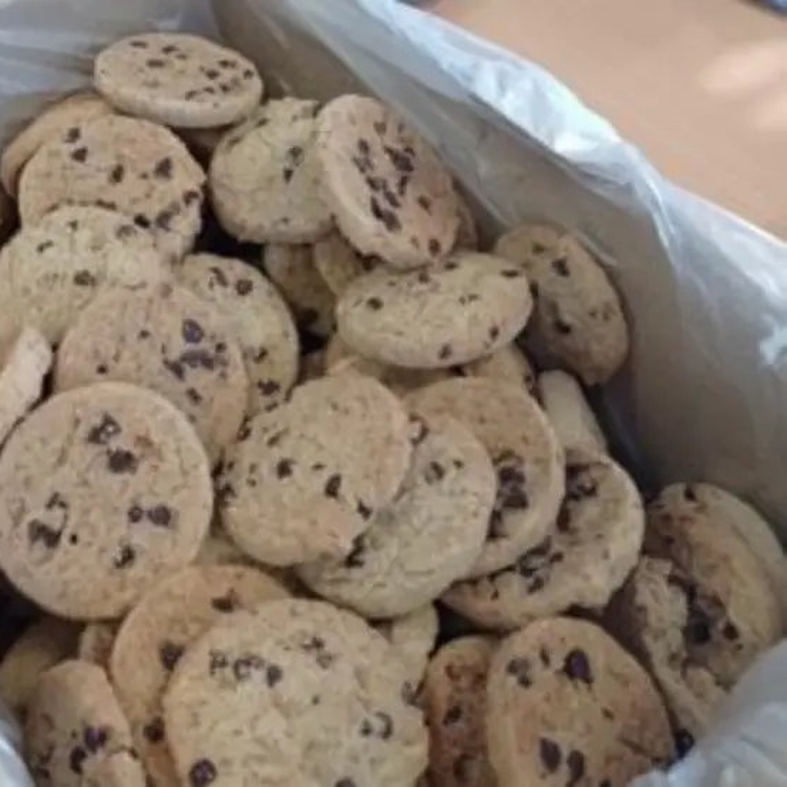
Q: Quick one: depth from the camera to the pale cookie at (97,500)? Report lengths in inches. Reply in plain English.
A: The pale cookie at (97,500) is at a depth of 23.9 inches.
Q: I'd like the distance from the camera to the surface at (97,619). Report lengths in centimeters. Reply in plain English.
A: The surface at (97,619) lies at roughly 60.4 centimeters from the camera.
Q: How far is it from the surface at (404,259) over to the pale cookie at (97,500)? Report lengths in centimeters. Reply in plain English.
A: The actual distance between the surface at (404,259) and the pale cookie at (97,500) is close to 10.9 centimeters.
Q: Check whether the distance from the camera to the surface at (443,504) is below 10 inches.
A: no
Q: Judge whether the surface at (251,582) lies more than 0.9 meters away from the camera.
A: no
